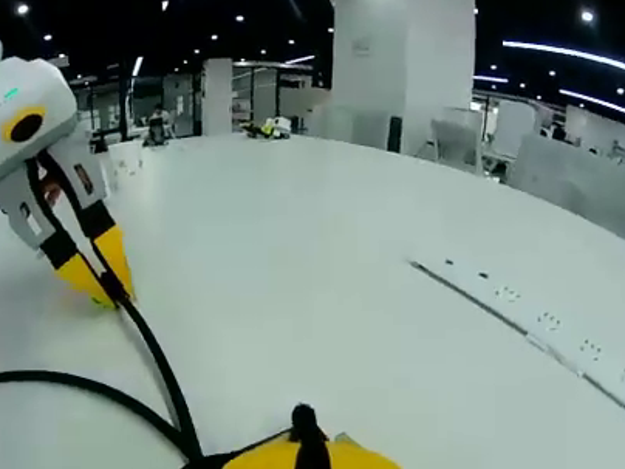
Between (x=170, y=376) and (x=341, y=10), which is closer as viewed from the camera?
(x=170, y=376)

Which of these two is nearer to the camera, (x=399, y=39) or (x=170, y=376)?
(x=170, y=376)

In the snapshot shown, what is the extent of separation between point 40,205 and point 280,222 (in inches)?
9.86

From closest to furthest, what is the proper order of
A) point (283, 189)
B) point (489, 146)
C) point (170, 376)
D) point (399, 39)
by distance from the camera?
point (170, 376)
point (283, 189)
point (489, 146)
point (399, 39)

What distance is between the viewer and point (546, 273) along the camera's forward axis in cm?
28.0

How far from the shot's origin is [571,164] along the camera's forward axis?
670mm

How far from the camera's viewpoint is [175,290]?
224mm

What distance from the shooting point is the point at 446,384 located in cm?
14.9

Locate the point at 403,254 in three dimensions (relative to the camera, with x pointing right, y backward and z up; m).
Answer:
(0.085, -0.298, -0.018)

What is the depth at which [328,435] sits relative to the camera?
12.0 centimetres

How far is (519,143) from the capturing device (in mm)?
1846

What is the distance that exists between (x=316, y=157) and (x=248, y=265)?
644 mm

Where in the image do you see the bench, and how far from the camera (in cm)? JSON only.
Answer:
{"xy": [321, 262], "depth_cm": 27.5}

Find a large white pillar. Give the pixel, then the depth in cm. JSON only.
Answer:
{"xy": [398, 53], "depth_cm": 245.0}

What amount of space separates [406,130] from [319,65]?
4.859 ft

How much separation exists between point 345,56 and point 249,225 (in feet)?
10.58

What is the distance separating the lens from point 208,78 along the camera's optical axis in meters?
5.74

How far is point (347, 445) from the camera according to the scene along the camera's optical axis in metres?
0.09

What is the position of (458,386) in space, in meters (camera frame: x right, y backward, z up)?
(0.079, -0.147, -0.078)
